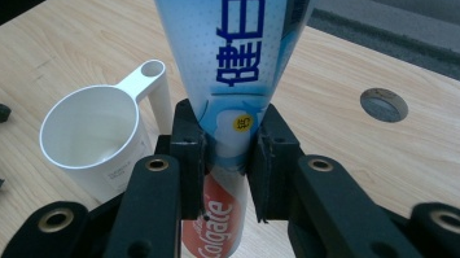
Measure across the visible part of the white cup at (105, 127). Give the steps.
Physical span ≈ 11.3 cm
Endpoints: (68, 173), (159, 61)
Apparent span = √((159 - 68)² + (173 - 61)²) = 144 px
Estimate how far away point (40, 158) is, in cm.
30.9
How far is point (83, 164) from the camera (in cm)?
26.3
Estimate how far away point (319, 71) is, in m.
0.354
